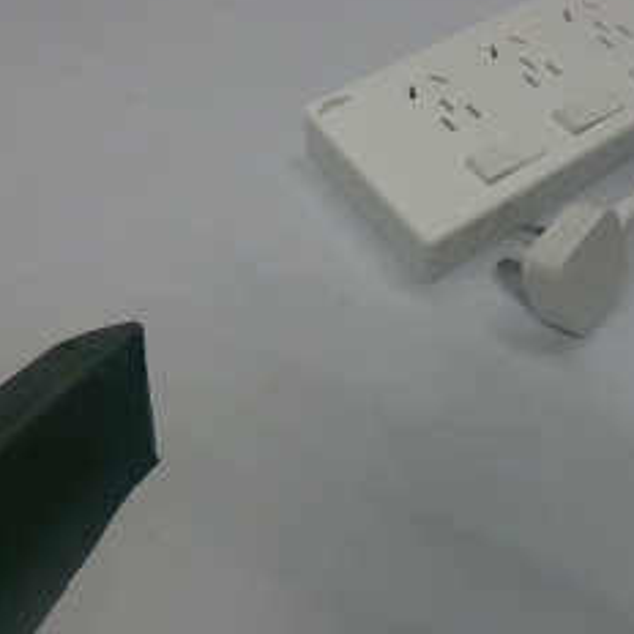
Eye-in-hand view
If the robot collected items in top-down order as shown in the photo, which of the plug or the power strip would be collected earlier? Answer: The power strip
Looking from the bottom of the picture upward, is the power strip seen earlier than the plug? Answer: No
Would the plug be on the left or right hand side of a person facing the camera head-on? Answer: Left
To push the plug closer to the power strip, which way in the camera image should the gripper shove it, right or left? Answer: Left
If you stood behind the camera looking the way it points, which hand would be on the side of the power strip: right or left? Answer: Right
